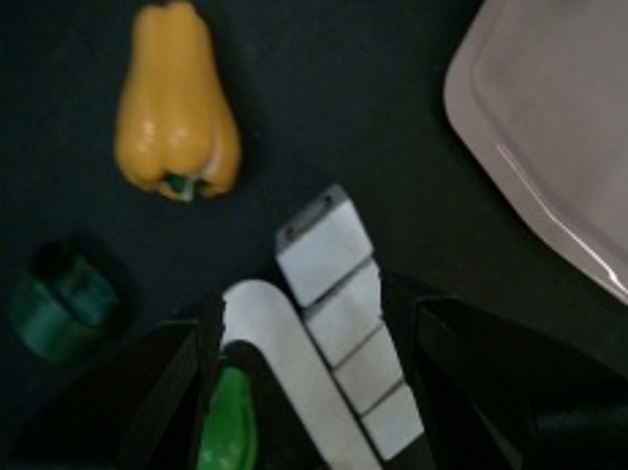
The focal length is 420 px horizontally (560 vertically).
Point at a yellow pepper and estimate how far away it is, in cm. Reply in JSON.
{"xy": [175, 137], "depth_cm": 16.4}
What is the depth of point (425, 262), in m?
0.23
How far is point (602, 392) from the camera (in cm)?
7.3
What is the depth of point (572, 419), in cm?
7.1
